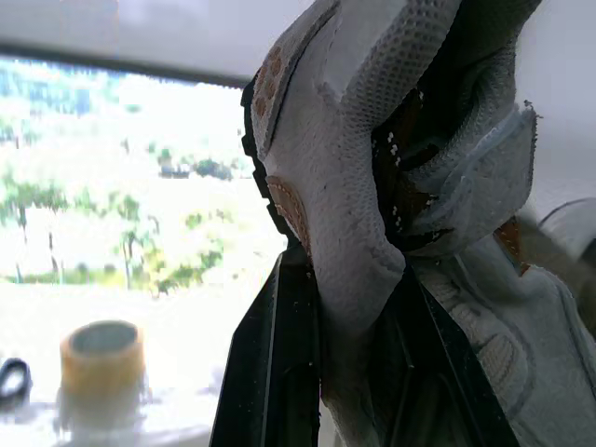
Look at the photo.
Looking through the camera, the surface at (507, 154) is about 2.7 inches away.
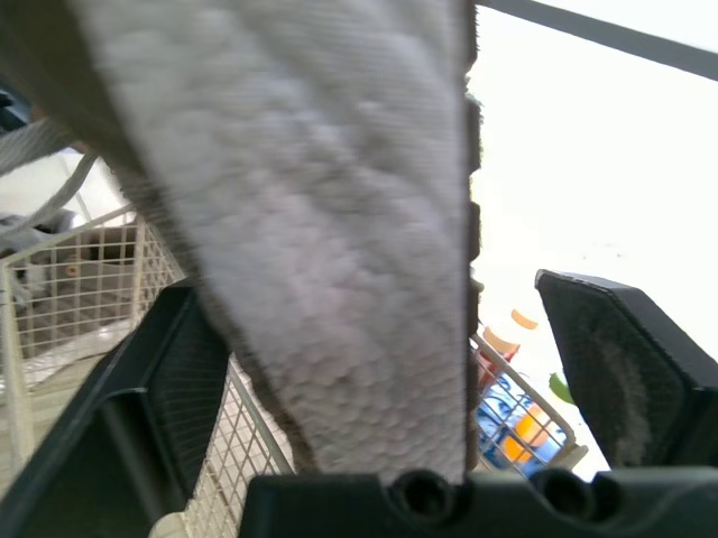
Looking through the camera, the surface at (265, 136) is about 2.6 inches away.
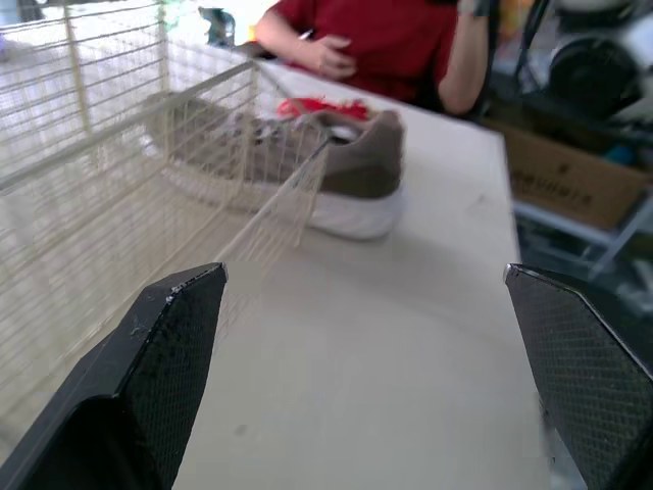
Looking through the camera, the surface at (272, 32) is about 39.1 inches away.
